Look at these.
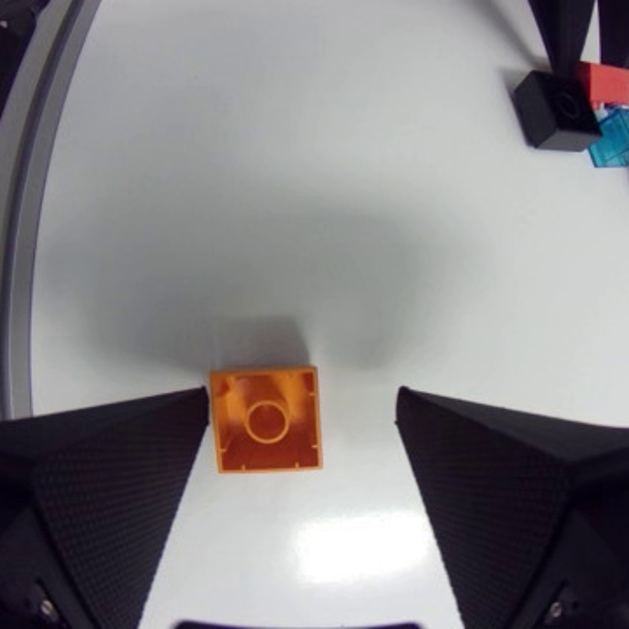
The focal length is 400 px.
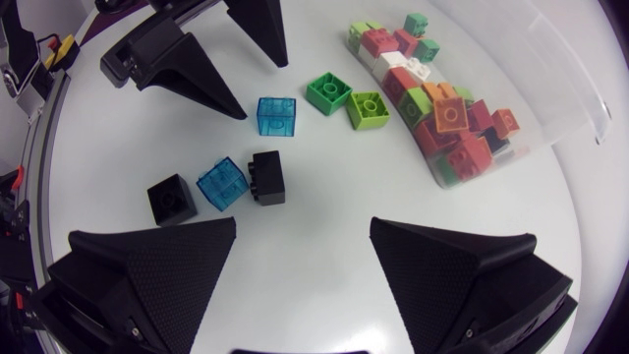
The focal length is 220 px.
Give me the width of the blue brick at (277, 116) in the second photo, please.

Something like 3.1 cm.

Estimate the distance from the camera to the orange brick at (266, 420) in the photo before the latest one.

The orange brick at (266, 420) in the photo before the latest one sits about 11.4 cm away.

